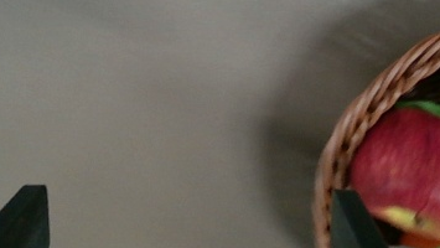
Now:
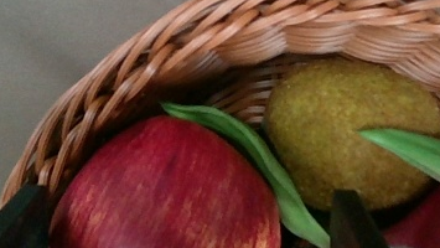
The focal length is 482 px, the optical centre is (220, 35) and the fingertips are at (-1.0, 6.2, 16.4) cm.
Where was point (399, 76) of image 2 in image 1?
out of view
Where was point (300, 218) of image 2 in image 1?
out of view
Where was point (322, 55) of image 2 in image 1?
out of view
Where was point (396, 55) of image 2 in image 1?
out of view
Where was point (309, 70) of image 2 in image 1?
out of view
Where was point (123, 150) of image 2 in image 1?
[394, 133]
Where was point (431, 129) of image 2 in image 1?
out of view
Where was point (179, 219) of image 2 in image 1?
out of view
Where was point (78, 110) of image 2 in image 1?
[357, 123]
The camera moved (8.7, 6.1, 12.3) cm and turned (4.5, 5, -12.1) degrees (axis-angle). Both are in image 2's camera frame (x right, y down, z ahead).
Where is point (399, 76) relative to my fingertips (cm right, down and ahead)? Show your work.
In image 1: out of view, so can't triangulate
Estimated depth: about 18.1 cm
Right of the camera = (x - centre x) * depth / focal length = (399 - 220) * 18.1 / 482 = 6.7 cm
Down from the camera = (y - centre y) * depth / focal length = (76 - 35) * 18.1 / 482 = 1.5 cm
From the fingertips = (right, down, depth) - fingertips = (6.7, 1.5, 18.1) - (-1.0, 6.2, 16.4) = (7.7, -4.7, 1.7) cm
Between the fingers? no
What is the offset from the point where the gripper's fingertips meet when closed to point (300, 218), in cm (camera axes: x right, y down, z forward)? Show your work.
In image 1: out of view, so can't triangulate
Estimated depth: about 16.2 cm
Right of the camera = (x - centre x) * depth / focal length = (300 - 220) * 16.2 / 482 = 2.7 cm
Down from the camera = (y - centre y) * depth / focal length = (218 - 35) * 16.2 / 482 = 6.2 cm
From the fingertips = (right, down, depth) - fingertips = (2.7, 6.2, 16.2) - (-1.0, 6.2, 16.4) = (3.7, 0.0, -0.2) cm
Between the fingers? maybe
